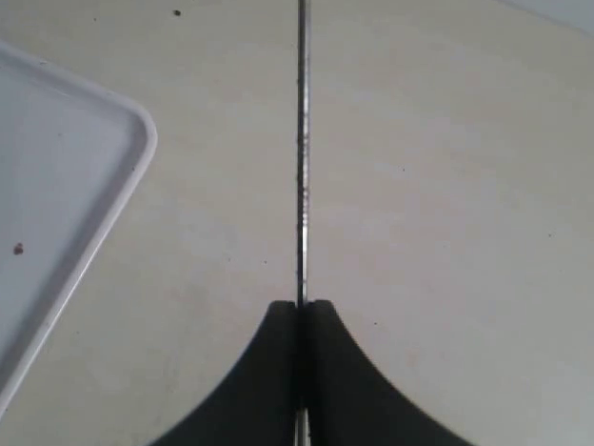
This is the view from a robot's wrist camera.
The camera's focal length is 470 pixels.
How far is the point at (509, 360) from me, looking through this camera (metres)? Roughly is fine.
0.29 metres
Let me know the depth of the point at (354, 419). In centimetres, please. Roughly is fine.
7 centimetres
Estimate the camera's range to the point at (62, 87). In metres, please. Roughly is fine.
0.31 metres
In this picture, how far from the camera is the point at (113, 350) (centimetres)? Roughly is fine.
28 centimetres
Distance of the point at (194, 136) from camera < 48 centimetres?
Yep
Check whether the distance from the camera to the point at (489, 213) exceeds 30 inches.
Nope
